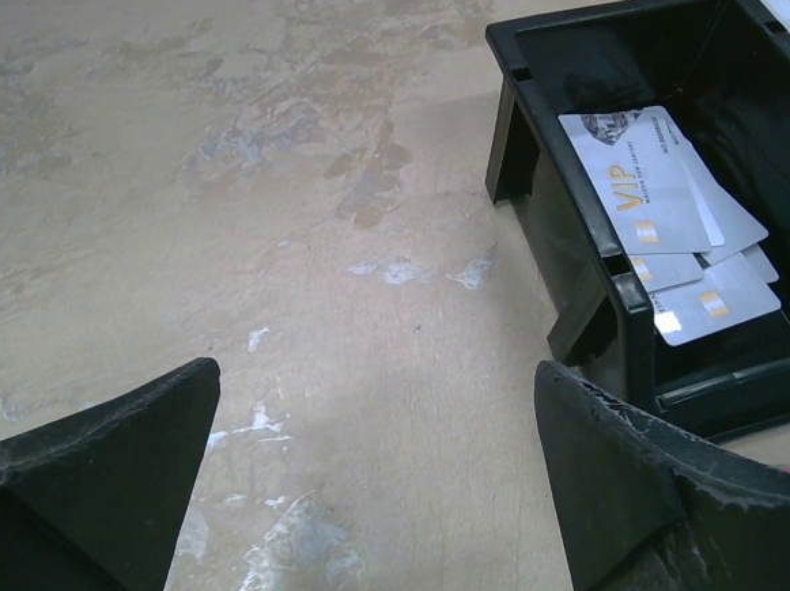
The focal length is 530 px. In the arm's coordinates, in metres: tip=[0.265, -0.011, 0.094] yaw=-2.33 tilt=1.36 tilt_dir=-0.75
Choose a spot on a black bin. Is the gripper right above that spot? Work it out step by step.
Black bin: pixel (703, 52)
Spot straight below the gripper: (394, 444)
Offset right in the image: about 0.149 m
Offset up in the image: about 0.165 m
Image right, in the arm's axes = (cos(yaw), sin(yaw)) = (cos(-2.33), sin(-2.33)) = (-0.688, -0.725)
Image up, in the arm's axes = (-sin(yaw), cos(yaw)) = (0.725, -0.688)
Move = offset right * image right + offset up * image up = 0.149 * (-0.688, -0.725) + 0.165 * (0.725, -0.688) = (0.017, -0.222) m
Target = tip + move = (0.265, -0.011) + (0.017, -0.222) = (0.282, -0.233) m
Length of the move = sqrt(0.017^2 + (-0.222)^2) = 0.223 m
Lined up (within 0.02 m)? 0.223 >= 0.02, so no
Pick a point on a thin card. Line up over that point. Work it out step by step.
Thin card: pixel (730, 296)
Spot straight below the gripper: (394, 444)
Offset right in the image: about 0.140 m
Offset up in the image: about 0.050 m
Image right, in the arm's axes = (cos(yaw), sin(yaw)) = (cos(-2.33), sin(-2.33)) = (-0.688, -0.725)
Image up, in the arm's axes = (-sin(yaw), cos(yaw)) = (0.725, -0.688)
Move = offset right * image right + offset up * image up = 0.140 * (-0.688, -0.725) + 0.050 * (0.725, -0.688) = (-0.060, -0.136) m
Target = tip + move = (0.265, -0.011) + (-0.060, -0.136) = (0.205, -0.147) m
Length of the move = sqrt((-0.060)^2 + (-0.136)^2) = 0.149 m
Lined up before moving (within 0.02 m)? 0.149 >= 0.02, so no
